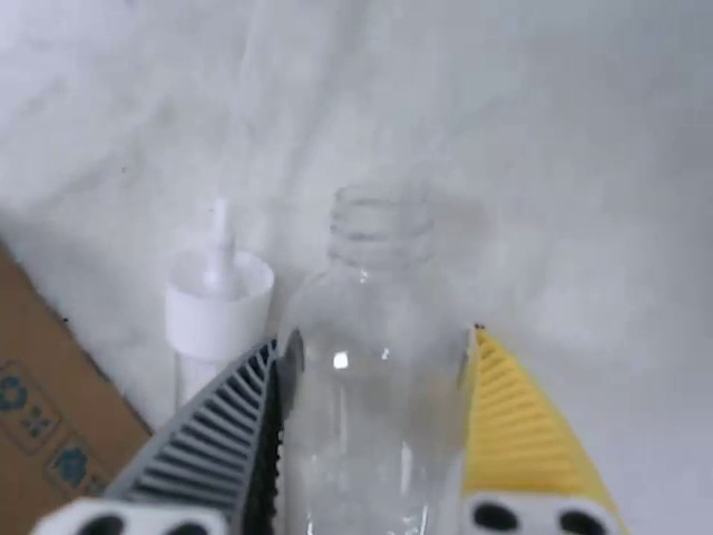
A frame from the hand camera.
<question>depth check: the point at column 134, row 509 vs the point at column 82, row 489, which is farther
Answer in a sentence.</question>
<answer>The point at column 82, row 489 is the farther one.</answer>
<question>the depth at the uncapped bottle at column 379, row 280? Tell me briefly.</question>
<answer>Maybe 13.3 centimeters.</answer>
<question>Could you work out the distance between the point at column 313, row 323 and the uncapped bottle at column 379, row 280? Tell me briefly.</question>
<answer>About 2.1 centimeters.</answer>
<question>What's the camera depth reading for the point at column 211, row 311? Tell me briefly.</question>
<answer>Estimated at 13.3 centimeters.</answer>
